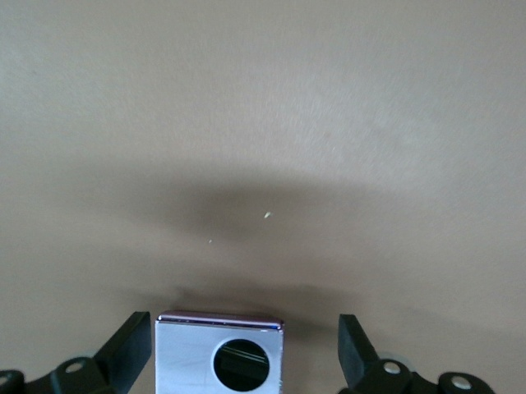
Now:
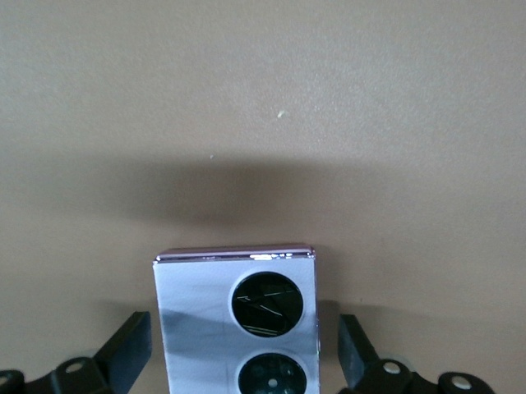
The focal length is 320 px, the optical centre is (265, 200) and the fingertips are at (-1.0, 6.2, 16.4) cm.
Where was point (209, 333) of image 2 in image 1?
[193, 383]
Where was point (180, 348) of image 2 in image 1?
[168, 392]
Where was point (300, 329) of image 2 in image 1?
[265, 388]
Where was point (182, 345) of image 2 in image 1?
[170, 390]
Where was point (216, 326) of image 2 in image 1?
[199, 378]
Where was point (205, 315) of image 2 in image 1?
[191, 368]
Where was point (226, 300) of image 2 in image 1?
[209, 358]
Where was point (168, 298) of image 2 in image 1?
[164, 351]
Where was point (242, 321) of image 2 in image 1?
[221, 376]
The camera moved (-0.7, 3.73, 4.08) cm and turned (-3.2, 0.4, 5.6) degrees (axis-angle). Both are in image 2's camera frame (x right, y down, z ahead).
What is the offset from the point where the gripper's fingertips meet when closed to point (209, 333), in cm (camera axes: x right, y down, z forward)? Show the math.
Same point in image 1: (193, 383)
Lens distortion: small
Corrected for the turn = (193, 383) rotated by (3.2, -0.4, -5.6) degrees = (210, 366)
Parallax in y = 366 - 333 = 33 px
Pixels from centre = 366 - 200 = 166 px
Depth = (focal length * move down - pixels from centre * move ahead) / parallax = (320 * 3.73 - 166 * 4.08) / 33 = (1193.6 - 677.28) / 33 = 516.32 / 33 = 15.6 cm
Right of the camera = (x - centre x) * depth / focal length = (209 - 265) * 15.6 / 320 = -2.7 cm
Down from the camera = (y - centre y) * depth / focal length = (333 - 200) * 15.6 / 320 = 6.5 cm
From the fingertips = (right, down, depth) - fingertips = (-2.7, 6.5, 15.6) - (-1.0, 6.2, 16.4) = (-1.7, 0.3, -0.8) cm
If I closed now, would that point be between the fingertips? yes
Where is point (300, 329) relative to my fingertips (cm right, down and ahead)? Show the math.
Same point in image 1: (265, 388)
Lens distortion: small
Corrected for the turn = (265, 388) rotated by (3.2, -0.4, -5.6) degrees = (280, 364)
Parallax in y = 364 - 329 = 35 px
Pixels from centre = 364 - 200 = 164 px
Depth = (focal length * move down - pixels from centre * move ahead) / parallax = (320 * 3.73 - 164 * 4.08) / 35 = (1193.6 - 669.12) / 35 = 524.48 / 35 = 15.0 cm
Right of the camera = (x - centre x) * depth / focal length = (300 - 265) * 15.0 / 320 = 1.6 cm
Down from the camera = (y - centre y) * depth / focal length = (329 - 200) * 15.0 / 320 = 6.0 cm
From the fingertips = (right, down, depth) - fingertips = (1.6, 6.0, 15.0) - (-1.0, 6.2, 16.4) = (2.6, -0.2, -1.4) cm
If I closed now, would that point be between the fingertips? maybe
